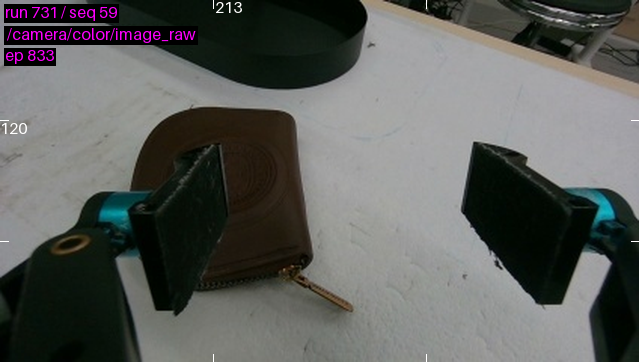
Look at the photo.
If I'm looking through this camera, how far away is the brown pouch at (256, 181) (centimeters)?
16.2

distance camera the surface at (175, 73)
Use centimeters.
26.4

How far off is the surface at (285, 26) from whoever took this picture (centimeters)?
32.0

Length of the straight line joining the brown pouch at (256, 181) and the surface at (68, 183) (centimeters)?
11.7

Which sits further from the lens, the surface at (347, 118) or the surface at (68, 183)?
surface at (347, 118)

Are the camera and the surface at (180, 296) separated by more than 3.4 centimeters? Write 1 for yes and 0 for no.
1

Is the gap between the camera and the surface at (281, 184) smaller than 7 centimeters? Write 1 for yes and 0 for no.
0

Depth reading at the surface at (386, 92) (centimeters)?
26.7

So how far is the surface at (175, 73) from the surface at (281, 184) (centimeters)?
16.7

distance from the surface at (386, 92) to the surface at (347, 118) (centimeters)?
4.9

